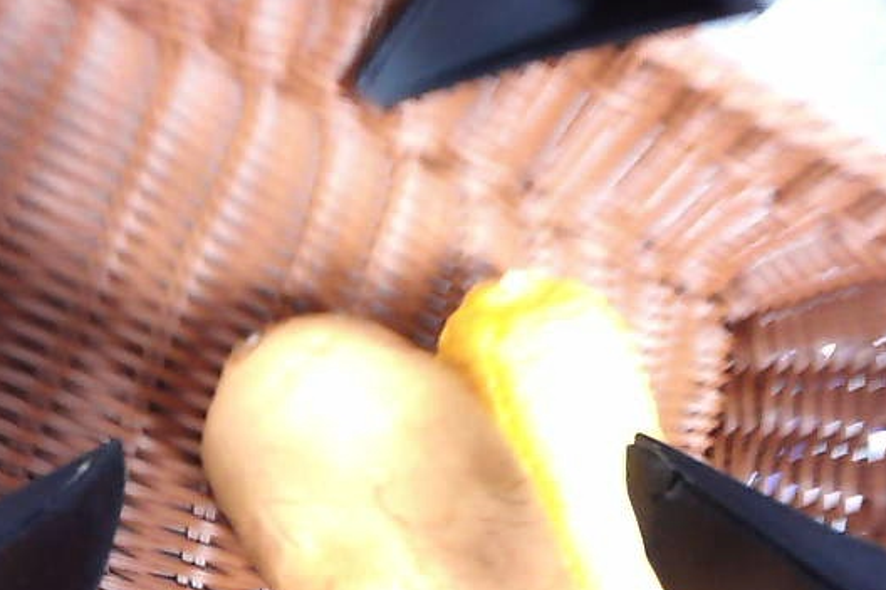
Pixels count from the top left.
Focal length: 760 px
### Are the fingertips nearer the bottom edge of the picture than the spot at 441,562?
No.

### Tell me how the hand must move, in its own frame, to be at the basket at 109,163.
6.6 cm left; 3.9 cm up; 7.2 cm forward.

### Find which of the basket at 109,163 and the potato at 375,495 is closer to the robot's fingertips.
The potato.

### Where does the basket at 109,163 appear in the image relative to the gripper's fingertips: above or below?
Above.

